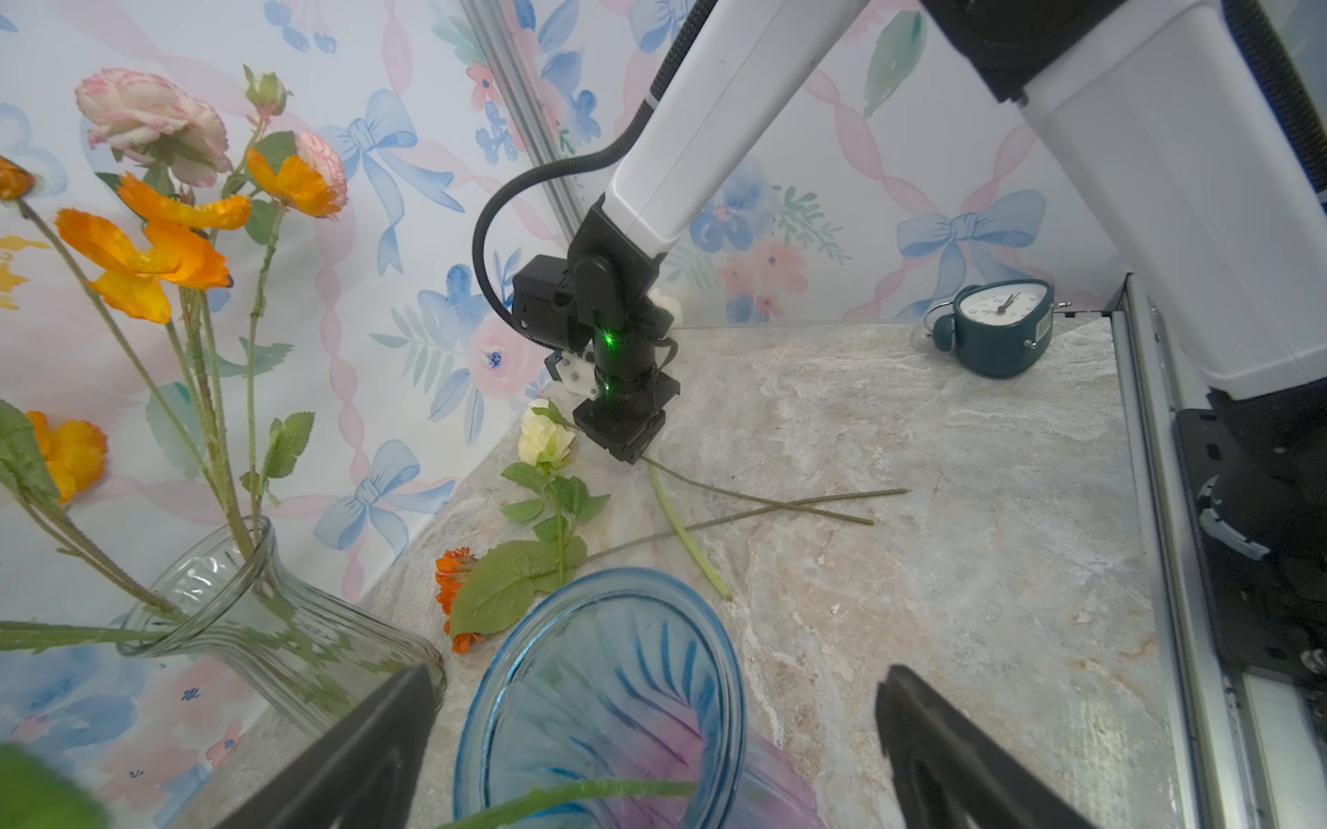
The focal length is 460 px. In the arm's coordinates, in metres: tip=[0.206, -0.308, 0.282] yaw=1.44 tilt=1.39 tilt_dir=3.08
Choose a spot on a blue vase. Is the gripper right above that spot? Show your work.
Blue vase: at (610, 695)
Going straight down, the gripper lands at: (725, 778)
Gap right in the picture ≈ -0.053 m
Gap up in the picture ≈ 0.043 m
Picture right, in the arm's axes = (cos(yaw), sin(yaw)) = (cos(1.44), sin(1.44)) = (0.130, 0.991)
Picture up, in the arm's axes = (-sin(yaw), cos(yaw)) = (-0.991, 0.130)
Move = gap right × picture right + gap up × picture up = -0.053 × (0.130, 0.991) + 0.043 × (-0.991, 0.130) = (-0.050, -0.047) m
Goal = tip + move = (0.206, -0.308) + (-0.050, -0.047) = (0.156, -0.355) m
Distance to move = √((-0.050)² + (-0.047)²) = 0.069 m
Lined up (within 0.02 m)? 0.069 ≥ 0.02, so no
